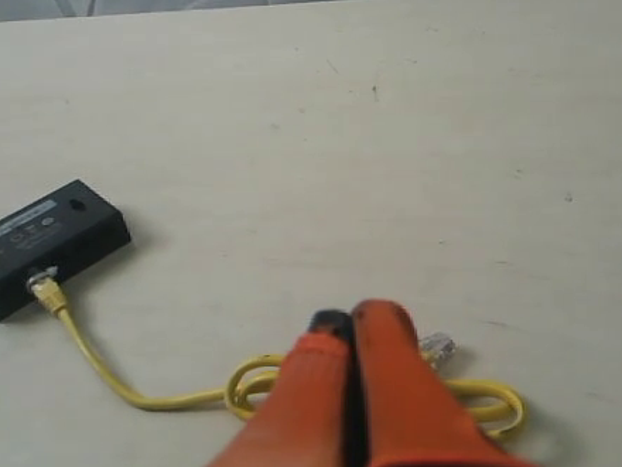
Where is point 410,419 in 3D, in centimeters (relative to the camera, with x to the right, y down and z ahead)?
(1.2, 2.1, 8.2)

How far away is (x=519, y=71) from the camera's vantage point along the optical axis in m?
0.51

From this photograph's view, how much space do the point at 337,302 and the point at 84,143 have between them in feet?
0.86

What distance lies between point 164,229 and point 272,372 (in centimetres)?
14.2

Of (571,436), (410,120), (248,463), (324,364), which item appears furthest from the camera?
(410,120)

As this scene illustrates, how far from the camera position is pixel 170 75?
0.59 meters

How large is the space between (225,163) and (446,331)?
209mm

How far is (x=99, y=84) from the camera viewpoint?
1.957 feet

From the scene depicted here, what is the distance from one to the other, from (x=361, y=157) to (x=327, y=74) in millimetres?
125

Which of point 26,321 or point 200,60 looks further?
point 200,60

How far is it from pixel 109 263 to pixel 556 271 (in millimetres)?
250

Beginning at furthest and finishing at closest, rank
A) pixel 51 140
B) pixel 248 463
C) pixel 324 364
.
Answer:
pixel 51 140, pixel 324 364, pixel 248 463

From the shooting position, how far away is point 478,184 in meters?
0.42

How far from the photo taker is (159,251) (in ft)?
1.37

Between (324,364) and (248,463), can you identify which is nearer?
(248,463)

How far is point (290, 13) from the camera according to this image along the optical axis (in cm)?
65.5

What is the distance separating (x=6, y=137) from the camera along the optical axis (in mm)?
549

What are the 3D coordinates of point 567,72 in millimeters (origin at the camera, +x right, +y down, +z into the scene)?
(189, -118, 499)

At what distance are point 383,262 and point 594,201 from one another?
0.415 ft

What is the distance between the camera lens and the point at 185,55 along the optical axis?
61.7 centimetres

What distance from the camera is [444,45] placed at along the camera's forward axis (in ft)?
1.84

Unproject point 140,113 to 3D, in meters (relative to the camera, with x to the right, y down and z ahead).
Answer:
(-0.133, -0.094, 0.548)

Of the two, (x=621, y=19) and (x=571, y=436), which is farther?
(x=621, y=19)
